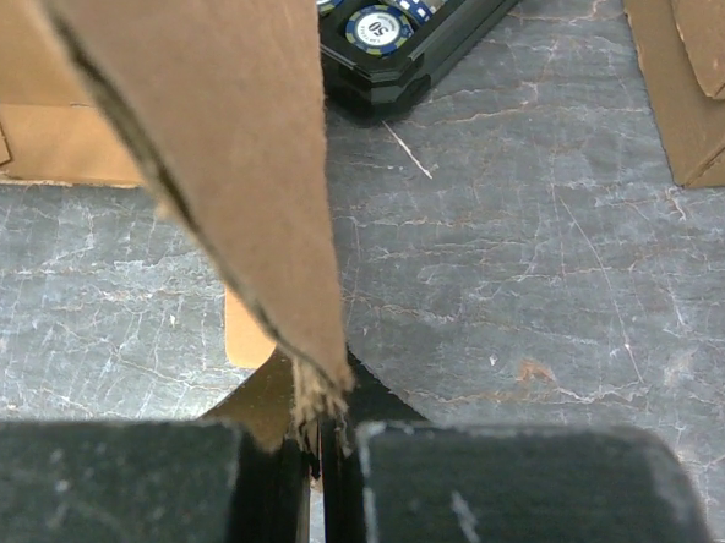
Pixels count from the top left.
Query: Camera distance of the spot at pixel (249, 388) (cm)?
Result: 9.1 centimetres
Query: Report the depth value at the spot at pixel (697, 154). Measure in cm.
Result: 31.4 centimetres
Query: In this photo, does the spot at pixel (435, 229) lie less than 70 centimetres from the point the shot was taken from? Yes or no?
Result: Yes
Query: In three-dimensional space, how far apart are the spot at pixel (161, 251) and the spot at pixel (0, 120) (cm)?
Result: 14.5 centimetres
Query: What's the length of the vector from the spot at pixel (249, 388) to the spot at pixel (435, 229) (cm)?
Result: 25.5 centimetres
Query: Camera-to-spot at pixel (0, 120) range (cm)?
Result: 33.8 centimetres
